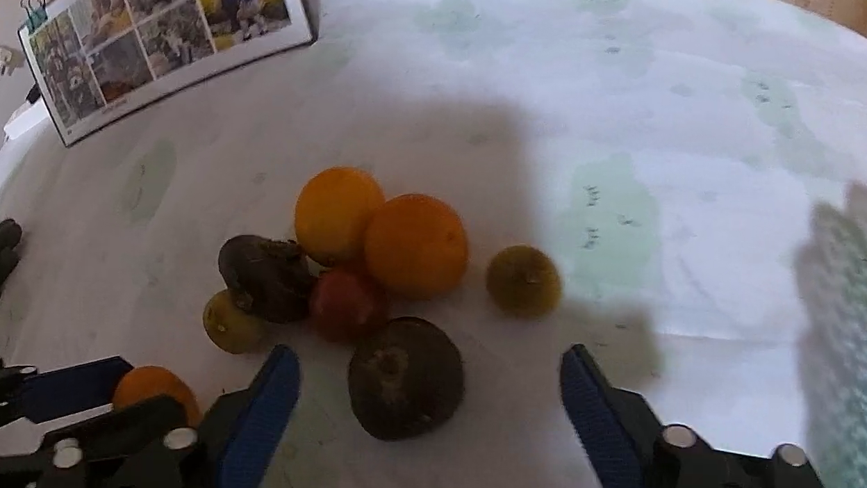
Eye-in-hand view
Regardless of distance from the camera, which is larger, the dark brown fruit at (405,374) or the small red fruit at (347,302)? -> The dark brown fruit
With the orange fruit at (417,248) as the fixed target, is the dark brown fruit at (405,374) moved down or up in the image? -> Up
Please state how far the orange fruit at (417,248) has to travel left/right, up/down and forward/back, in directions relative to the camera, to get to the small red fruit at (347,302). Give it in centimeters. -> Left 2.4 cm / down 1.9 cm / forward 0.1 cm
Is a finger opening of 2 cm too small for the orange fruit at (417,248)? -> Yes
